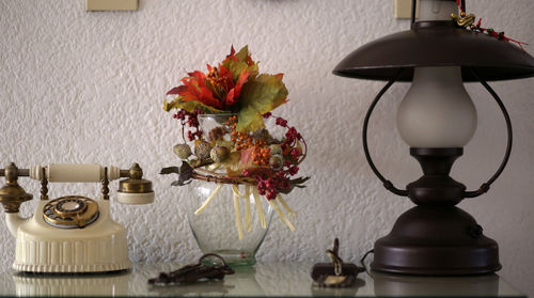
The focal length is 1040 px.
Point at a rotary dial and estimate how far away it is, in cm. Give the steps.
Location: (71, 212)
Edges: (43, 214), (97, 210)
Apparent span = √((97 − 43)² + (214 − 210)²) = 54 px
Actual span ≈ 7.5 cm
Distance = focal length × actual span / apparent span = 1040 × 7.5 / 54 = 144.4 cm
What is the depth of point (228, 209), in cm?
144.3
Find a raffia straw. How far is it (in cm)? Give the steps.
Location: (237, 213)
Edges: (234, 185), (240, 239)
Apparent span = √((240 − 234)² + (239 − 185)²) = 54 px
Actual span ≈ 7.6 cm
Distance = focal length × actual span / apparent span = 1040 × 7.6 / 54 = 146.4 cm
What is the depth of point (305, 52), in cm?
159.5
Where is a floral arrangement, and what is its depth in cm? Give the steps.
Location: (238, 136)
Edges: (208, 65), (292, 230)
Apparent span = √((292 − 208)² + (230 − 65)²) = 185 px
Actual span ≈ 25.5 cm
Distance = focal length × actual span / apparent span = 1040 × 25.5 / 185 = 143.4 cm
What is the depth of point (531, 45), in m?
1.596
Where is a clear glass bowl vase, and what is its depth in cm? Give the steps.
Location: (226, 213)
Edges: (199, 115), (241, 265)
Apparent span = √((241 − 199)² + (265 − 115)²) = 156 px
Actual span ≈ 21.8 cm
Distance = focal length × actual span / apparent span = 1040 × 21.8 / 156 = 145.3 cm
